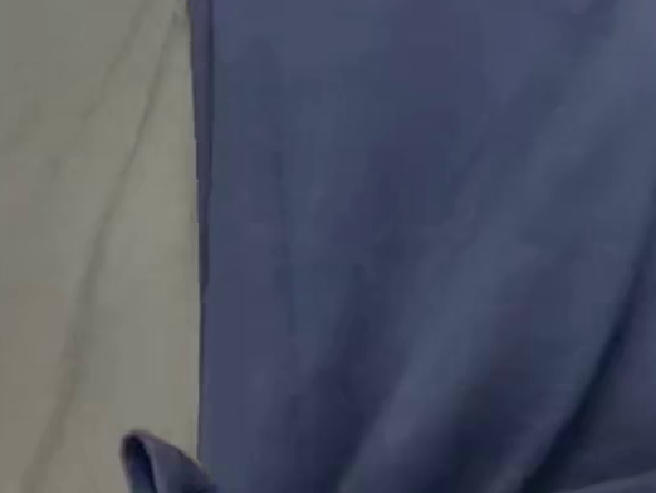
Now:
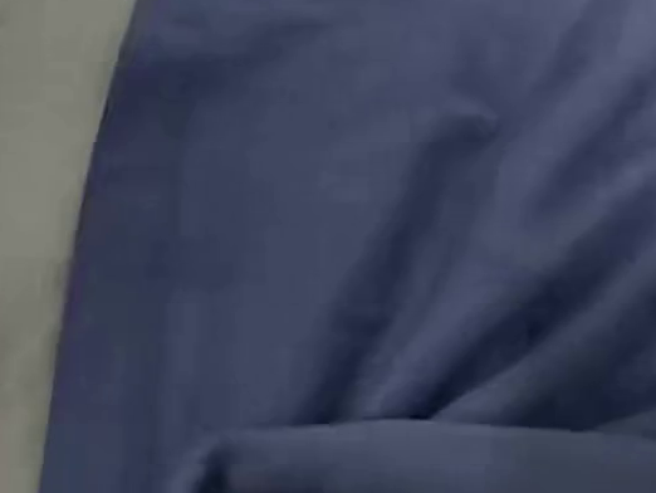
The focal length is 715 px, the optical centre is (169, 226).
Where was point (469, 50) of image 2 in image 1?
[560, 85]
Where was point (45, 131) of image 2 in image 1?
[183, 285]
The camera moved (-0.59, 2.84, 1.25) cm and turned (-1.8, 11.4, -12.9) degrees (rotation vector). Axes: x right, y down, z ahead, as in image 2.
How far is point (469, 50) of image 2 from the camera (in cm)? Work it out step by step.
Same point in image 1: (560, 85)
Lens distortion: too large to triangulate
Depth by eye ≈ 21.0 cm
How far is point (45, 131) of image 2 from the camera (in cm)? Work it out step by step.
Same point in image 1: (183, 285)
Lens distortion: small
Without the rotation = (183, 285) rotated by (1.8, -11.4, 12.9) degrees = (29, 249)
Disparity in y = 249 - 131 = 118 px
Pixels from centre = 249 - 226 = 23 px
Depth = (focal length * move down - pixels from centre * move ahead) / disparity = (715 * 2.84 - 23 * 1.25) / 118 = (2030.6 - 28.75) / 118 = 2001.85 / 118 = 17.0 cm
